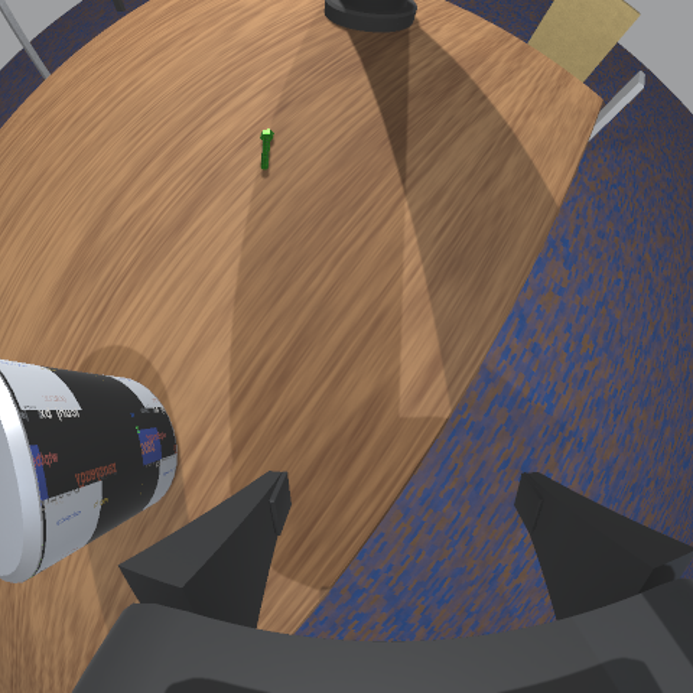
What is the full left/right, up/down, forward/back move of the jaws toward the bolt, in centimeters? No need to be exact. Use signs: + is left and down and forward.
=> (8, -15, 11)
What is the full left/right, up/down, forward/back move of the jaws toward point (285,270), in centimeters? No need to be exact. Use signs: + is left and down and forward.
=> (6, -7, 9)
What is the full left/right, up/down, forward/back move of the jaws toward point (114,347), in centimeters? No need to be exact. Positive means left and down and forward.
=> (16, -4, 6)
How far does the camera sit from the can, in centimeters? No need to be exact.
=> 6
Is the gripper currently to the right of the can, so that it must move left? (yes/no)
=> yes
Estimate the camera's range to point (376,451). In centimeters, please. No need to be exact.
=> 17
